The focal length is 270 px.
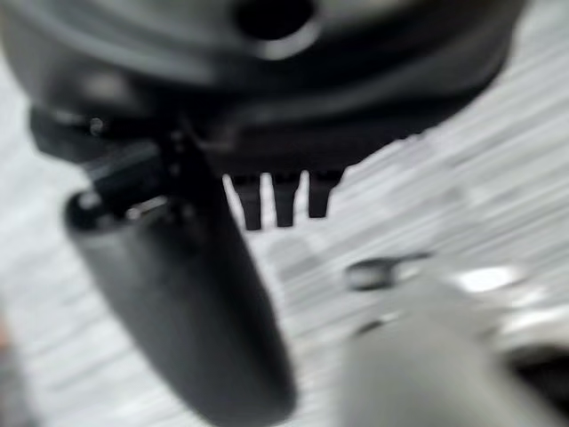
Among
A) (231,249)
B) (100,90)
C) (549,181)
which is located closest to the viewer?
(100,90)

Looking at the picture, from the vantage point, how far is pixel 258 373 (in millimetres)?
76

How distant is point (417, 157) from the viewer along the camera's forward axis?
0.571 m

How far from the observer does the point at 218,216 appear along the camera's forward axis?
6.7 centimetres

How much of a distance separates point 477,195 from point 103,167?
26.36 inches

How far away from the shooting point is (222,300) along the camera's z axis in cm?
6.7

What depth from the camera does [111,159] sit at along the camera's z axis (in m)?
0.056

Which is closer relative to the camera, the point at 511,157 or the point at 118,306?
the point at 118,306

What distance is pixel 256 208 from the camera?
14.5 centimetres

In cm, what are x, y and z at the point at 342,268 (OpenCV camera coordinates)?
(13.6, 10.5, 61.6)

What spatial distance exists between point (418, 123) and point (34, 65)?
0.074m

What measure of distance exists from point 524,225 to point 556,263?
0.329 ft

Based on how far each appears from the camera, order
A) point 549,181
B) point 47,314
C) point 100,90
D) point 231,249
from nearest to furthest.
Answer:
point 100,90, point 231,249, point 549,181, point 47,314

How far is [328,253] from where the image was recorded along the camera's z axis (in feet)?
2.034

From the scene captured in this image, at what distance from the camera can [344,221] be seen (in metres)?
0.605

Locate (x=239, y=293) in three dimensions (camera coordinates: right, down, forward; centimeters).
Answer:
(-1.2, 1.8, 7.0)

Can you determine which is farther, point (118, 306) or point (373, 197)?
point (373, 197)

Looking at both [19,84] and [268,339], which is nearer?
[19,84]

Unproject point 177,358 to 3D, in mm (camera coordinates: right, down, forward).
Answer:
(-27, 34, 68)

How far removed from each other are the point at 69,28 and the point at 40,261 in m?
0.943

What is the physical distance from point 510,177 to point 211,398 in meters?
0.692

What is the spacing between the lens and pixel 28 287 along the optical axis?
757mm

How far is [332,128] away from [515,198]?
674 mm
